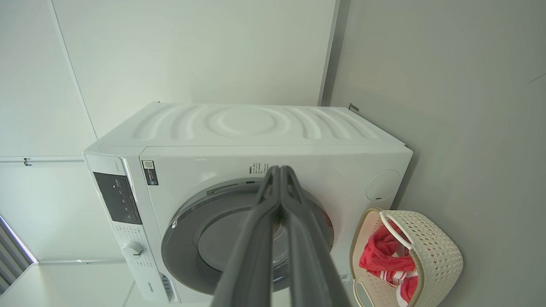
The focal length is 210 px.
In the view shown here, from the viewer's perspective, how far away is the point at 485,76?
397 mm

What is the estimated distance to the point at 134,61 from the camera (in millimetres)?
850

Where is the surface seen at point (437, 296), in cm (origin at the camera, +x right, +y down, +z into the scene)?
(34.8, 27.4, 41.9)

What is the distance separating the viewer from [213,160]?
47.1 cm

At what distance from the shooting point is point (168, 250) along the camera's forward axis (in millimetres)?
526

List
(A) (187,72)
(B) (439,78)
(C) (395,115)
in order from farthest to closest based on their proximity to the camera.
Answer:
(A) (187,72), (C) (395,115), (B) (439,78)

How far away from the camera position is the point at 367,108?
772 mm

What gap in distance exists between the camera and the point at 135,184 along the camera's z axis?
471mm

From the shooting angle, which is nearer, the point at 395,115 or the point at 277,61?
the point at 395,115

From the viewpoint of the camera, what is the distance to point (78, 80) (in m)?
0.85

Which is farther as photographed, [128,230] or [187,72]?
[187,72]

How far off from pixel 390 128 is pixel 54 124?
4.539ft

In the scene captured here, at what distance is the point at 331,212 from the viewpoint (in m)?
0.58

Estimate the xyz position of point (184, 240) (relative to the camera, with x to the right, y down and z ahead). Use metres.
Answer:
(-0.223, 0.192, 0.539)

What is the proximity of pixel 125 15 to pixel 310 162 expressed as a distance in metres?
0.89

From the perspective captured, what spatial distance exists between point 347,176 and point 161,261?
56.7cm

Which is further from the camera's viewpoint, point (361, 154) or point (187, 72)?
point (187, 72)

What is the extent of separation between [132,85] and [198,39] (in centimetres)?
34.5

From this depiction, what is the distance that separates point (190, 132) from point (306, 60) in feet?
2.11

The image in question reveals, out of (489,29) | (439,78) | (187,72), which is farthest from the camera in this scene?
(187,72)

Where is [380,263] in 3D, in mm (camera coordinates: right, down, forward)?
(276, 246, 522)

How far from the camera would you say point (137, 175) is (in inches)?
18.13

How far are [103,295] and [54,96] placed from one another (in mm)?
1107
